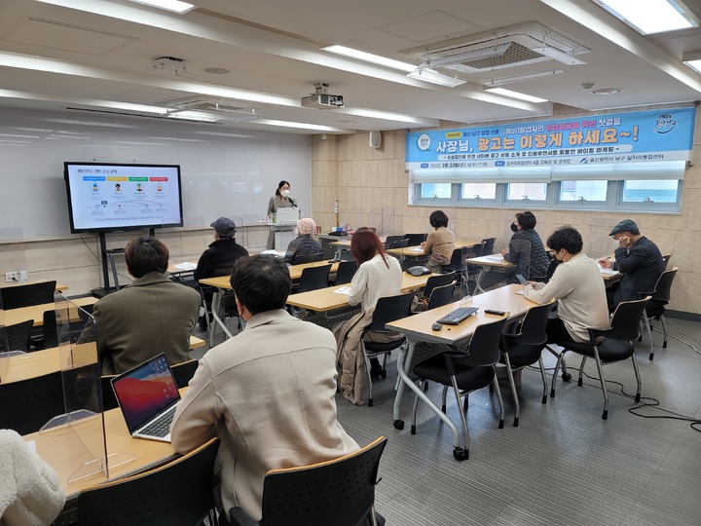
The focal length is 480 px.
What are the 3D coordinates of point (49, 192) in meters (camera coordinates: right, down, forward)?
(-4.38, -1.03, 6.93)

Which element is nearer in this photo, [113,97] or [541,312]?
[541,312]

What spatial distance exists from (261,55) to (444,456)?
3367mm

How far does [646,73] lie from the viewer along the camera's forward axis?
4.47 meters

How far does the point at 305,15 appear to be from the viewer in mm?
3070

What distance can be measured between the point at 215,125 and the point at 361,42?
18.1 ft

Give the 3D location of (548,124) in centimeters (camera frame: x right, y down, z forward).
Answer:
(296, -207, 711)

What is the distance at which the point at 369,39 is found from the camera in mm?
3586

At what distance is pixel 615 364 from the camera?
4.56m

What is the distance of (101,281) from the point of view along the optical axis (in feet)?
24.8

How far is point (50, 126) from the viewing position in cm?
686

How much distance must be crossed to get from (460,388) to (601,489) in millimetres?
919

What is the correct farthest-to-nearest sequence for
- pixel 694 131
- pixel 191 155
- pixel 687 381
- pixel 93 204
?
pixel 191 155 > pixel 93 204 > pixel 694 131 > pixel 687 381

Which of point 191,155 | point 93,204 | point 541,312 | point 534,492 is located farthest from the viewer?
point 191,155

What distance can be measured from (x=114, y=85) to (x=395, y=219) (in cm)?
550

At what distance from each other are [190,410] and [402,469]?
1.80 m

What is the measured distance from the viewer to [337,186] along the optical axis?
406 inches

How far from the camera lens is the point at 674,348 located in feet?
16.5

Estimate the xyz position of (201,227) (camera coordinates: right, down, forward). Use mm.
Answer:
(-2686, -639, 8570)

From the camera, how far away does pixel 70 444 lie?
63.0 inches

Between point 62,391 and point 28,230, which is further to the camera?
point 28,230

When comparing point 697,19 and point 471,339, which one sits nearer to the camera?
point 471,339

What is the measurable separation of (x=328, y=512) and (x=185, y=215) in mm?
7689
